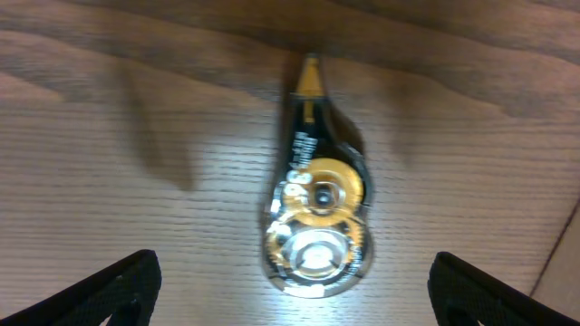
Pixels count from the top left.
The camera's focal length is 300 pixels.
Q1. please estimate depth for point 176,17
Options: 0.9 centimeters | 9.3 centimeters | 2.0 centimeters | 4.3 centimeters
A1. 9.3 centimeters

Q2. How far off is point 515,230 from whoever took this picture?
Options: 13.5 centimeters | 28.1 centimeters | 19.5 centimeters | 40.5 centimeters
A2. 13.5 centimeters

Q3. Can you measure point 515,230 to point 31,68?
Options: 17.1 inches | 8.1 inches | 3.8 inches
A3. 8.1 inches

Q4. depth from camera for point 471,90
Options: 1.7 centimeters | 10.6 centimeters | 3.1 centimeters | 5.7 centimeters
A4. 10.6 centimeters

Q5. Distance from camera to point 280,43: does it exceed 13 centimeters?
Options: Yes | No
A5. No

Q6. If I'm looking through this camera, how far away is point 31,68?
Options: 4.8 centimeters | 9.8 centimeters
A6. 9.8 centimeters

